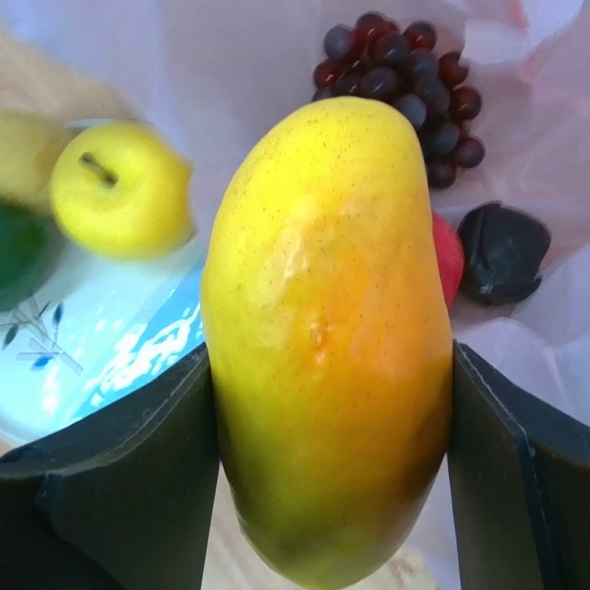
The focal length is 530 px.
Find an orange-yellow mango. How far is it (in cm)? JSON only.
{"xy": [331, 319], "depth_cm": 10.0}
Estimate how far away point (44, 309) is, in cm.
32.7
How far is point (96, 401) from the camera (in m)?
0.320
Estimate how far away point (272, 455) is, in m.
0.106
